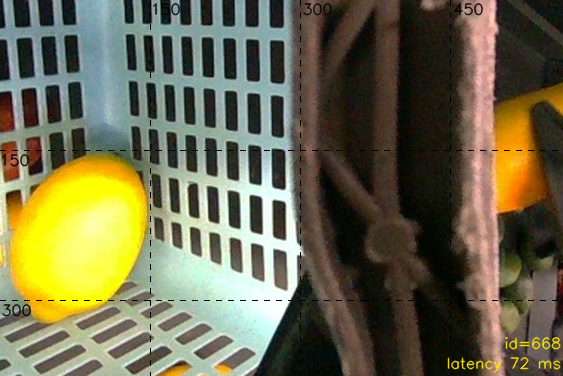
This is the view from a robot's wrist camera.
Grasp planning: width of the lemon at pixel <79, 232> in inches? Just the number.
3.3
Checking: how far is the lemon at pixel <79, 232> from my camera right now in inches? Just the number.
11.6
